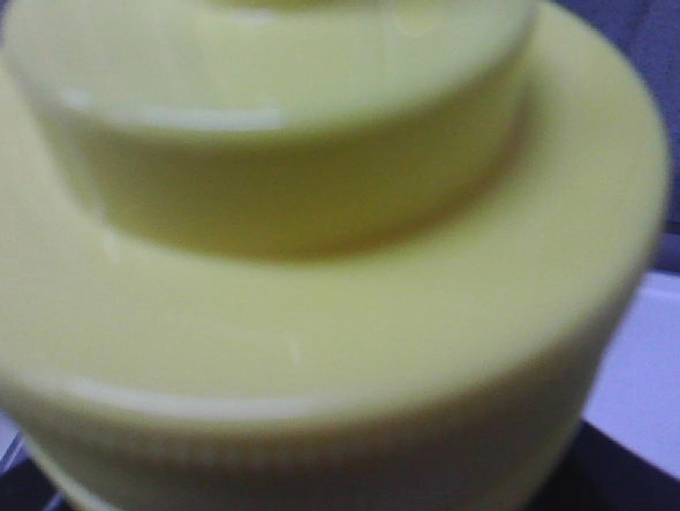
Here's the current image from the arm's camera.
Prompt: How far away does the point at (295, 344) sit from the point where this was shot, in millimeters? No need to be exact. Digits only.
Response: 58

Prompt: Compute the depth of the point at (398, 284) in camera coordinates. Measure in millimeters. No need to be exact. Digits only.
Response: 64

Prompt: I want to know how far the point at (611, 445) is from the camera. Measure in millimeters. No need to be exact. Digits only.
Response: 74

Prompt: From the camera, how far is the point at (514, 307), in millimeters? No need to be exact. Digits only.
Response: 61

Prompt: In this picture, how far from the camera is the point at (516, 201), in millimeters? No need to be exact. Digits only.
Response: 71

Prompt: Please report the distance between the lens and the point at (179, 85). Measure in millimeters. No need to be exact. Digits only.
Response: 69

Prompt: How much is the distance from the point at (514, 307) to the point at (295, 344), in millimeters? No need to be exact. Digits only.
Response: 24

Prompt: Work out how far the point at (58, 142) is from the camera's viewpoint. Measure in millimeters. No need to be exact. Digits only.
Response: 69

